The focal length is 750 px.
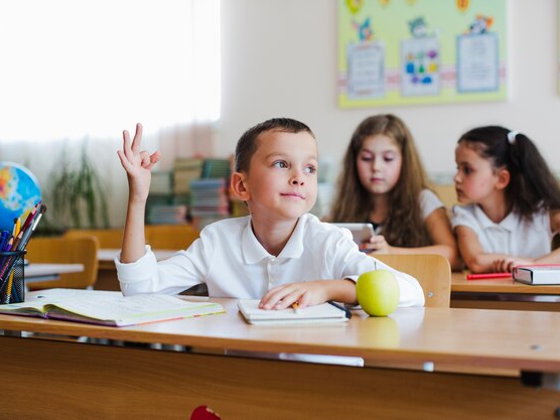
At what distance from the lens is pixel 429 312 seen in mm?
1332

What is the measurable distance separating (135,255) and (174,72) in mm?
3322

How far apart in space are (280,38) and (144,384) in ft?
11.1

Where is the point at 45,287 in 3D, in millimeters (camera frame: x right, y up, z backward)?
(-995, -330, -3166)

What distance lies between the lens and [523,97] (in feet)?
12.7

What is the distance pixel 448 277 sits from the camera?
5.59 ft

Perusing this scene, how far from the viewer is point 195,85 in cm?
469

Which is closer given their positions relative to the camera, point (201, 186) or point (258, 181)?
point (258, 181)

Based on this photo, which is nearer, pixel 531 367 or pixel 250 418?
pixel 531 367

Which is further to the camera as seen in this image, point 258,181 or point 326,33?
point 326,33

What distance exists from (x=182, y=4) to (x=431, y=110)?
1.72m

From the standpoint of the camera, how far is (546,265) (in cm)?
205

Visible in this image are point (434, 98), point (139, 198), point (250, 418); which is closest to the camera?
point (250, 418)

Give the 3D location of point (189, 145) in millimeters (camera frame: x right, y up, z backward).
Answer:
(-561, 401, -4650)

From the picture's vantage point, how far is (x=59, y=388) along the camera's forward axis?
1395 mm

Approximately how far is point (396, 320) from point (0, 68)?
15.5ft

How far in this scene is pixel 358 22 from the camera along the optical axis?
415 centimetres

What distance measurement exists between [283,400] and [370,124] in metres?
2.02

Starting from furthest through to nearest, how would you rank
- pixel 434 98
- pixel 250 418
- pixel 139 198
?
pixel 434 98, pixel 139 198, pixel 250 418

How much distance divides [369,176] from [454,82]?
1.25 meters

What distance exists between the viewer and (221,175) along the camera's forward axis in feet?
14.1

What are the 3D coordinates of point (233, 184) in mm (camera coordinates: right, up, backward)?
(-109, 59, -1736)

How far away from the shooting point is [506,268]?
2370mm
